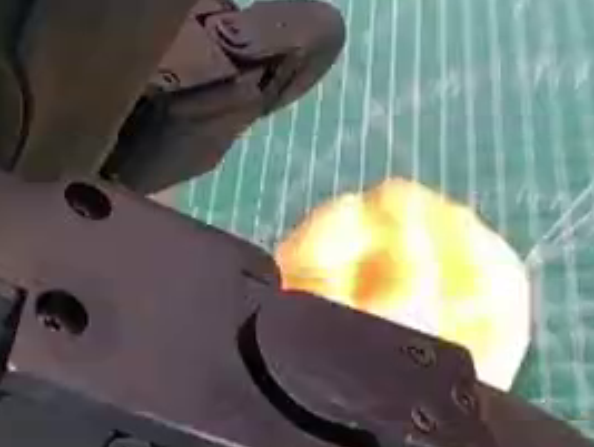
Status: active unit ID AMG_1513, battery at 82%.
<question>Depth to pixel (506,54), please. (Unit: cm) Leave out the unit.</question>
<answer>32.4</answer>
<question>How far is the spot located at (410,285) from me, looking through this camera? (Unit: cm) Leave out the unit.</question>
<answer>22.7</answer>
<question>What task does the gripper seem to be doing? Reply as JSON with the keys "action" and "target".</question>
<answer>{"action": "reaching for or picking up", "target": "a bright rounded object"}</answer>
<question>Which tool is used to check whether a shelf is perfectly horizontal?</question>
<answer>A spirit level</answer>
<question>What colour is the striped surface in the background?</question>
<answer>The striped surface is green with white lines.</answer>
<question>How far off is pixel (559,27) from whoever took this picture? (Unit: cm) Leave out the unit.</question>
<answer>32.2</answer>
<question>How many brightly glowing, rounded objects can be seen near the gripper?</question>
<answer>There is one such object.</answer>
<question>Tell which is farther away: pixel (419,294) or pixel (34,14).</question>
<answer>pixel (419,294)</answer>
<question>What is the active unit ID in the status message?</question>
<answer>AMG_1513</answer>
